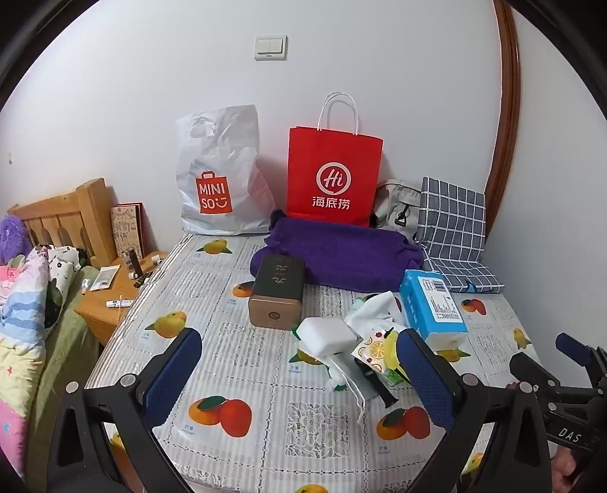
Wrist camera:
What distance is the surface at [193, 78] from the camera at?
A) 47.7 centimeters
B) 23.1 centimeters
A

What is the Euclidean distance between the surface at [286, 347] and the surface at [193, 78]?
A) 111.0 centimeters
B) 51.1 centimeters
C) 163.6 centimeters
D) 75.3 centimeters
D

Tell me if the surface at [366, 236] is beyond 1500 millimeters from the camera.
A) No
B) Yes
A

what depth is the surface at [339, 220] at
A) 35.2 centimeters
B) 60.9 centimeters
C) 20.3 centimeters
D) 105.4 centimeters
B

